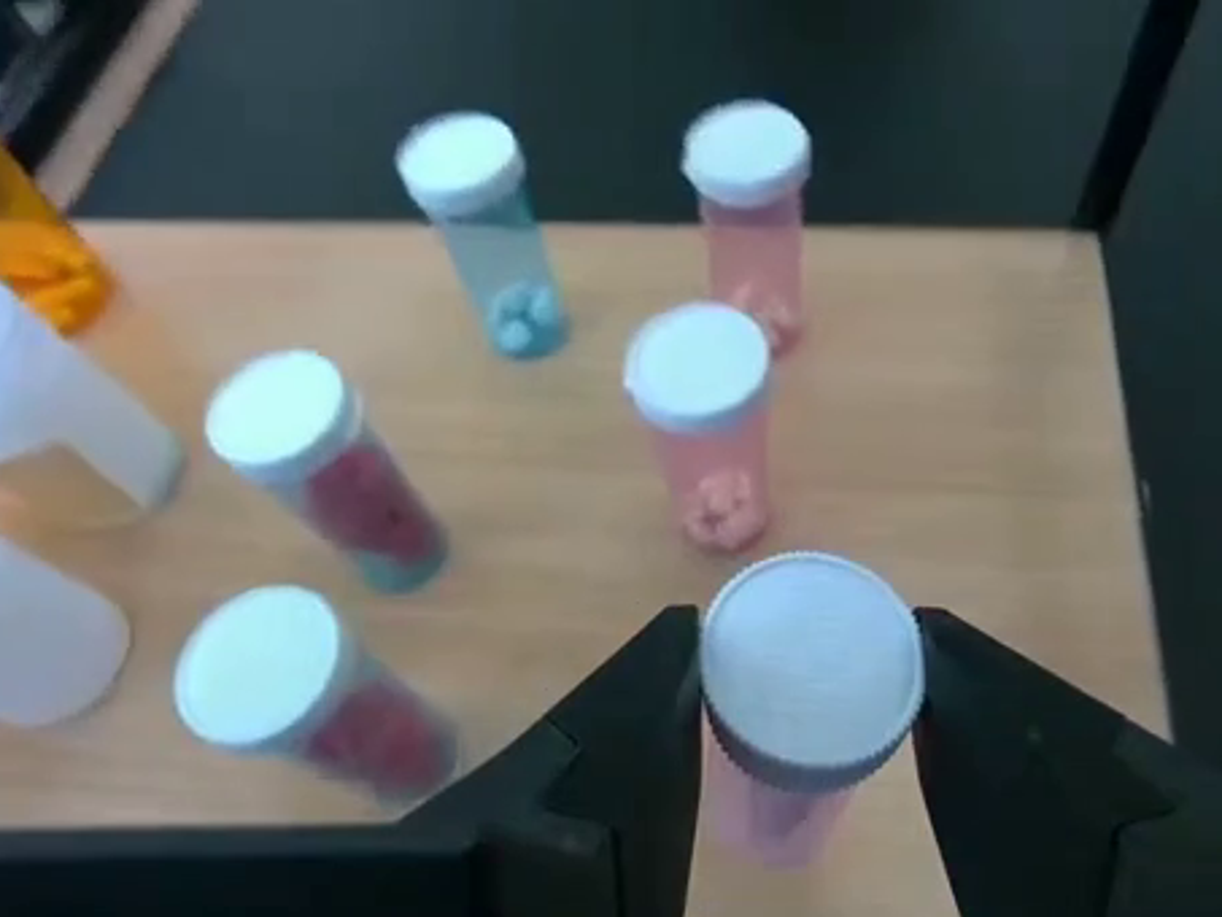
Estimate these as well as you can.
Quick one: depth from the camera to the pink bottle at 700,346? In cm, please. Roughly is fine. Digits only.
16
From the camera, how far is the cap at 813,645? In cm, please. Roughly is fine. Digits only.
8
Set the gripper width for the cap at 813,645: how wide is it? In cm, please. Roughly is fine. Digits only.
2
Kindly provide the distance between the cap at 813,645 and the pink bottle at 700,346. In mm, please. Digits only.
85
